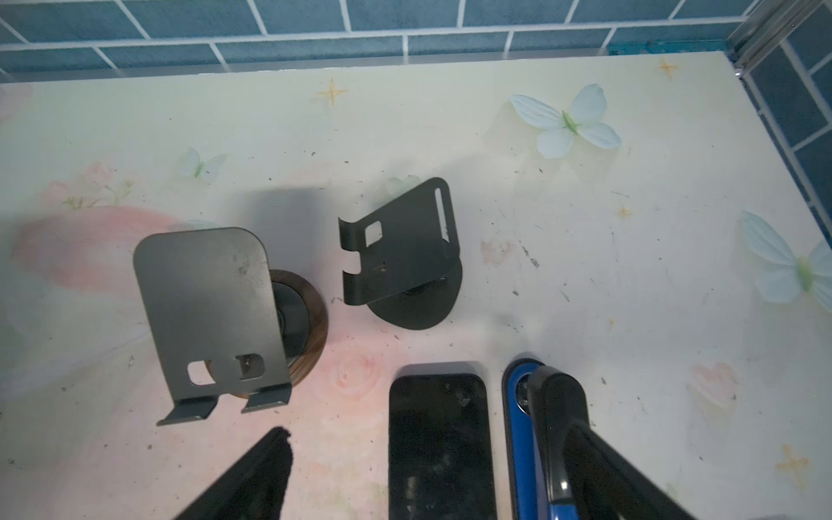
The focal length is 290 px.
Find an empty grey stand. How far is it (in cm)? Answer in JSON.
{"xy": [203, 310], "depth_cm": 16.9}
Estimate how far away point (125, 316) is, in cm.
23.8
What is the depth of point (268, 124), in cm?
30.1
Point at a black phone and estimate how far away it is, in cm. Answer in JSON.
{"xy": [437, 441], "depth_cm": 20.7}
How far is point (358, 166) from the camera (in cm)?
28.8
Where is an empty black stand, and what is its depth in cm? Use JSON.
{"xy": [401, 251], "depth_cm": 18.6}
